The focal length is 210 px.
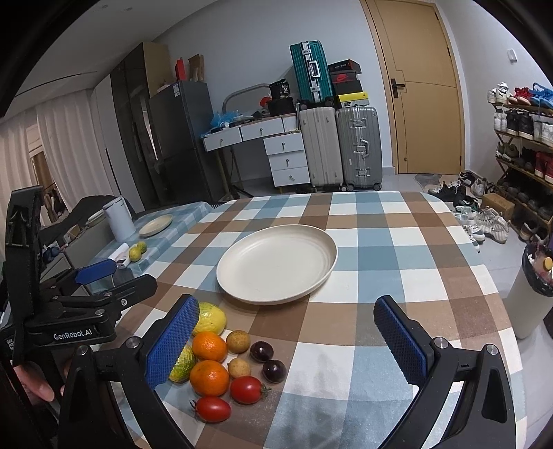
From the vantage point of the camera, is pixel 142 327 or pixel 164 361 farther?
pixel 142 327

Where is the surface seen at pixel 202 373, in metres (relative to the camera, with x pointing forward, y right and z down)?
(0.172, -0.085, 0.137)

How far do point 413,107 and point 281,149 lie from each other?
175.3cm

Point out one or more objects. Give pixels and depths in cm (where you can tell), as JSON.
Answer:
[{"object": "bin", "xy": [536, 287]}, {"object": "cream plate", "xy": [277, 263], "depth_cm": 37.0}]

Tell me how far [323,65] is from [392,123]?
113.1 cm

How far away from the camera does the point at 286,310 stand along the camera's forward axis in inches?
10.93

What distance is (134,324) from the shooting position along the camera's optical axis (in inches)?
11.16

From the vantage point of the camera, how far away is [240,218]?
23.23 inches

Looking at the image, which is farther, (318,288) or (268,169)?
(268,169)

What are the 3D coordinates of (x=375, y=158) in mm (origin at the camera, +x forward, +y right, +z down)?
(1747, 826, -747)

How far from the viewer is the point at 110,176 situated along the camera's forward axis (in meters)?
2.635

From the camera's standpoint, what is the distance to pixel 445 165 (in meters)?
2.115

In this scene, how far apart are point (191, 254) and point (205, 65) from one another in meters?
2.948

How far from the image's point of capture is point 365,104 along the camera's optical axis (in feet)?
5.403

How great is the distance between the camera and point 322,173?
6.394 ft

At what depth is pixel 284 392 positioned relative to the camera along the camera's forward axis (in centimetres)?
17.7

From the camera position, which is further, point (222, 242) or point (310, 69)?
point (310, 69)

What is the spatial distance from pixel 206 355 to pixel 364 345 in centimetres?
17.9
